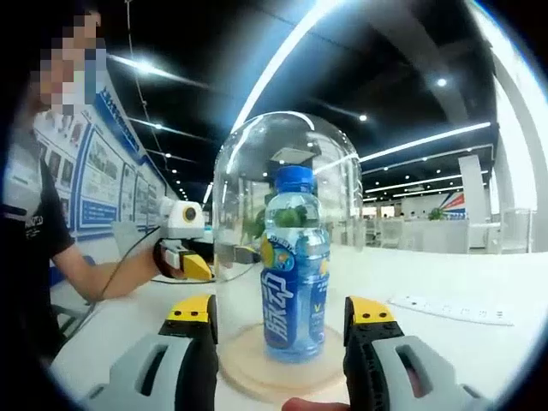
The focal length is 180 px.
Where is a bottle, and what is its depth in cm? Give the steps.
Position in the image: (295, 240)
Edges: (264, 264), (327, 264)
Apparent size = 327 - 264 = 63 px
Physical size ≈ 5.7 cm
Distance from the camera = focal length × physical size / apparent size = 180 × 5.7 / 63 = 16.3 cm
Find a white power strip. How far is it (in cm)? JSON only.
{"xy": [412, 303], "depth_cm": 25.7}
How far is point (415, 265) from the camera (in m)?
0.509
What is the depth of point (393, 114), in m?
2.437
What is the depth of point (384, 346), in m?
0.049
